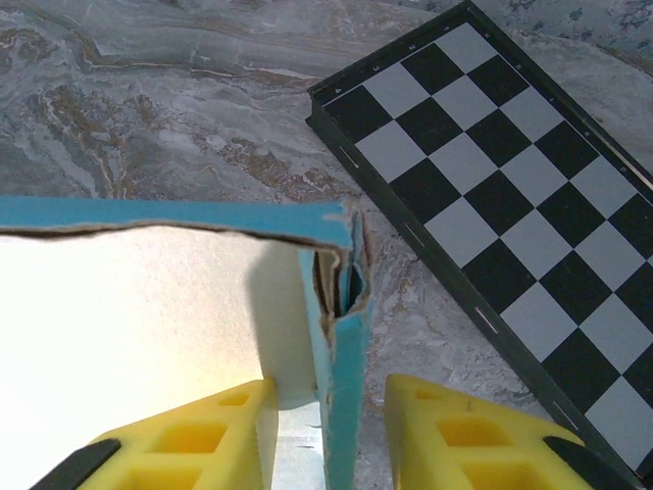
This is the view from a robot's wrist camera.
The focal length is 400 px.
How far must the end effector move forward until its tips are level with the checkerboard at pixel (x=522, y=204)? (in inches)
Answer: 8.3
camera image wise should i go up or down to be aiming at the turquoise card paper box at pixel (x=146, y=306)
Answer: up
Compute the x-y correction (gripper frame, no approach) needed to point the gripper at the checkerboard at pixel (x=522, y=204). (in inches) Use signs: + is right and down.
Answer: 5.7, 1.1
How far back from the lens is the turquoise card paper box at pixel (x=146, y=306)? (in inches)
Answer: 3.2
